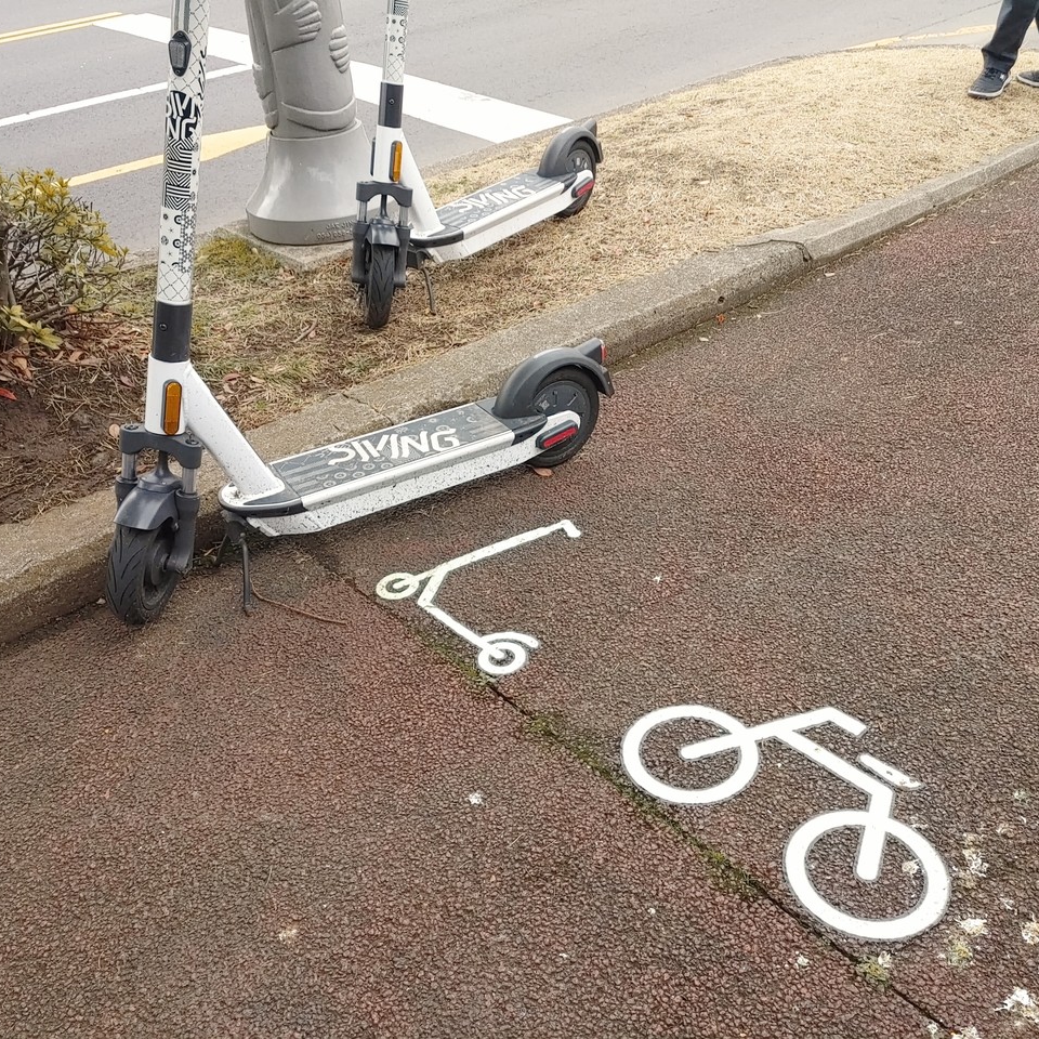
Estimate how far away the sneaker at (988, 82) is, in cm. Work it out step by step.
Opposite edges: (971, 84), (1008, 84)
Actual size across the line of sight ~ 15.3 cm
Apparent size = 1008 - 971 = 37 px
Focal length ~ 1040 px
Distance = focal length * actual size / apparent size = 1040 * 15.3 / 37 = 430.1 cm
